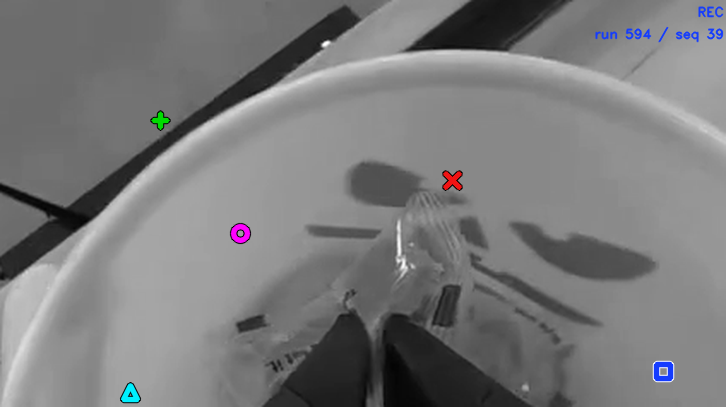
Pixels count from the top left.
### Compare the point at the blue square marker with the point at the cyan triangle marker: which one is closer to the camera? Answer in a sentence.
Pretty sure it's the point at the cyan triangle marker.

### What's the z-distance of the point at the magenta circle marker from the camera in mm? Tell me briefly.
About 125 mm from the camera.

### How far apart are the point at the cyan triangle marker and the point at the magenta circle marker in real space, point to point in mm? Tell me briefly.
Roughly 41 mm in a straight line.

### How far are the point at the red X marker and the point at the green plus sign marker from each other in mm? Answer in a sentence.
I get 1072 mm.

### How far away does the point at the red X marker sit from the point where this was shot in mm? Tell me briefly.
Around 139 mm.

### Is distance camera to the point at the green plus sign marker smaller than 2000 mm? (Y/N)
Y

